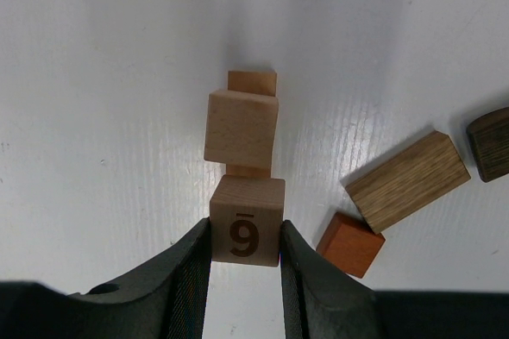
Query: If a tool must reach the dark brown block at pixel <503, 135> from the side facing the light tan cube at pixel <246, 206>, is that left or right, from the camera's view?
Result: left
Query: Which way do you tap the dark brown block at pixel <503, 135>, right or left in this view, to open the gap between it and the light tan cube at pixel <246, 206>?
Result: right
